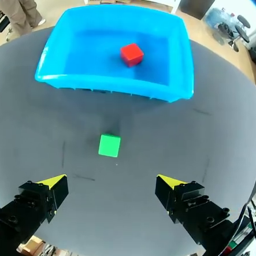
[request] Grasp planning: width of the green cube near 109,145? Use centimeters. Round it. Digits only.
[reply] 3
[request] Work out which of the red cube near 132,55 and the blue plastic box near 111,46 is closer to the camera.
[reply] red cube
